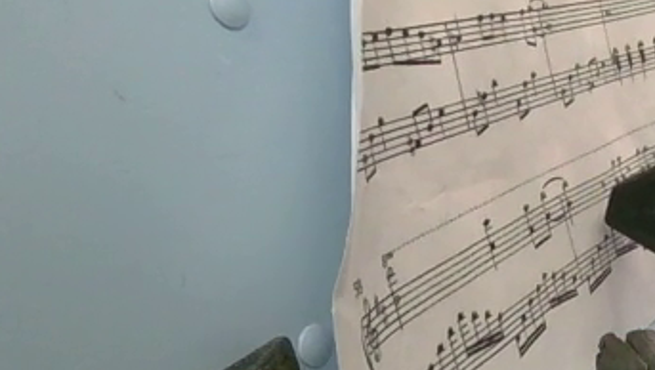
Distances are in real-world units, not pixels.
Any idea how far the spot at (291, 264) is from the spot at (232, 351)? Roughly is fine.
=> 2cm
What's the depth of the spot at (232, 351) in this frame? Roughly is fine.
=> 14cm
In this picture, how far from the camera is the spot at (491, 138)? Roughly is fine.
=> 19cm
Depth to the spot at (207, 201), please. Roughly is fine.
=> 14cm
